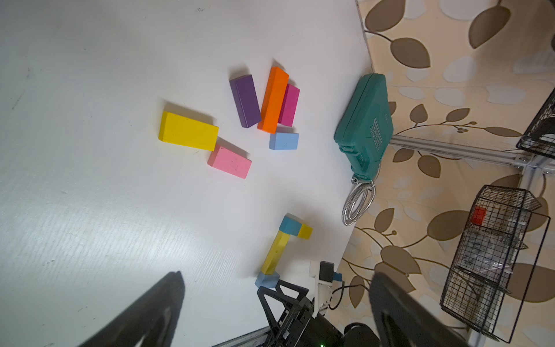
- Could a parallel gripper set to 5.9 cm close around the purple block at [243, 90]? Reply YES or NO.
- YES
- Before I pick it up, is the small yellow block at [182, 130] wider than 5 cm? Reply YES or NO.
- NO
- distance camera the small yellow block at [182, 130]
(Unit: cm)
- 21.2 cm
